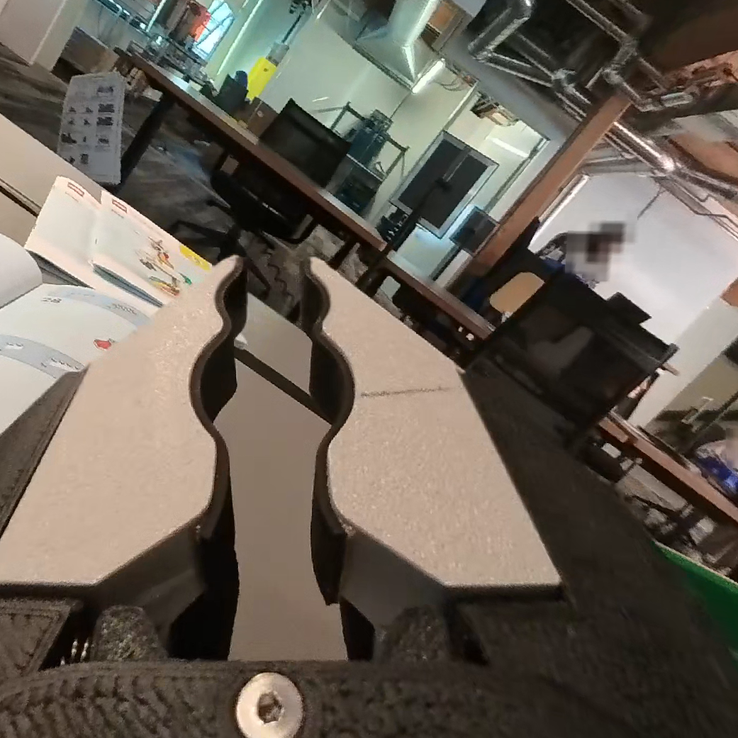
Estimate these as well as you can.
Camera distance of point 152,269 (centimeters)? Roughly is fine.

around 42cm

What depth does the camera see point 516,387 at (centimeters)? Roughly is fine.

around 207cm

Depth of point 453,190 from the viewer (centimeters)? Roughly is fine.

around 200cm

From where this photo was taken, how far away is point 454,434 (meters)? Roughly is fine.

around 0.09m

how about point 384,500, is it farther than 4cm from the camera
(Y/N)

Y

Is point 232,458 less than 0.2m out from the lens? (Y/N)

N

